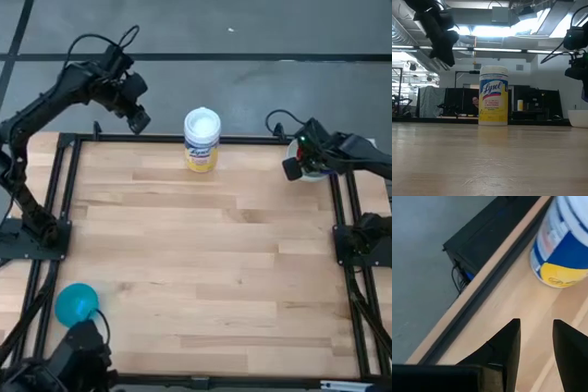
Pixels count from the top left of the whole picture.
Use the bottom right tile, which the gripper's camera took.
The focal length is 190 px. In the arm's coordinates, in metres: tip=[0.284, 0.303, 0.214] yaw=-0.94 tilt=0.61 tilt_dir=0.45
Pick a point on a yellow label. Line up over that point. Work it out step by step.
Yellow label: at (562, 274)
Going straight down, the gripper lands at: (507, 337)
Error right in the picture ~ 0.071 m
Error up in the picture ~ 0.087 m
Picture right, in the arm's axes = (cos(yaw), sin(yaw)) = (cos(-0.94), sin(-0.94)) = (0.590, -0.808)
Picture up, in the arm's axes = (-sin(yaw), cos(yaw)) = (0.808, 0.590)
Move = error right * picture right + error up * picture up = 0.071 * (0.590, -0.808) + 0.087 * (0.808, 0.590) = (0.112, -0.006) m
Target = tip + move = (0.284, 0.303) + (0.112, -0.006) = (0.396, 0.297) m
Distance to move = sqrt(0.112**2 + (-0.006)**2) = 0.112 m
Lined up already (within 0.02 m)? 0.112 >= 0.02, so no
